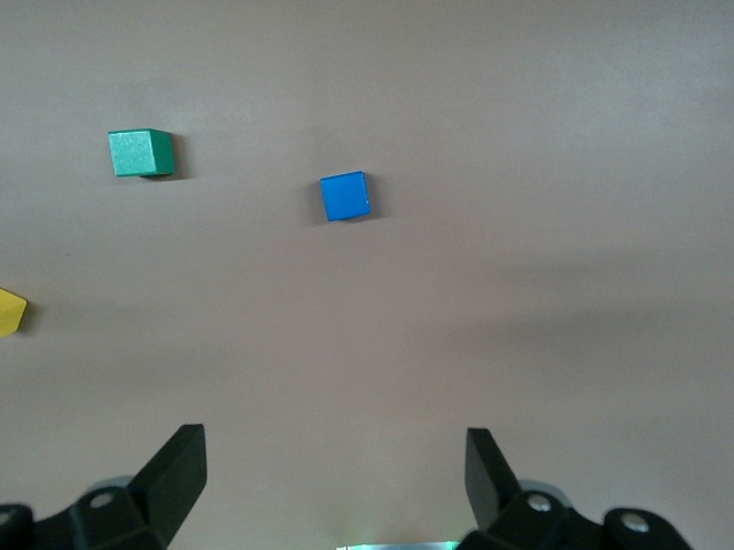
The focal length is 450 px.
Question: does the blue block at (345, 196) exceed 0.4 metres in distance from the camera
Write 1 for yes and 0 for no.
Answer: 1

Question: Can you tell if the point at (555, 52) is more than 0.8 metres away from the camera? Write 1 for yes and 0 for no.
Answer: 0

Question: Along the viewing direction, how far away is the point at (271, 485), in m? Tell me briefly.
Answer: Along the camera's viewing axis, the point at (271, 485) is 0.645 metres out.

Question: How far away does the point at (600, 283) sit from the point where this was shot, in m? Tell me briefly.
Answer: The z-distance from the camera to the point at (600, 283) is 0.578 metres.

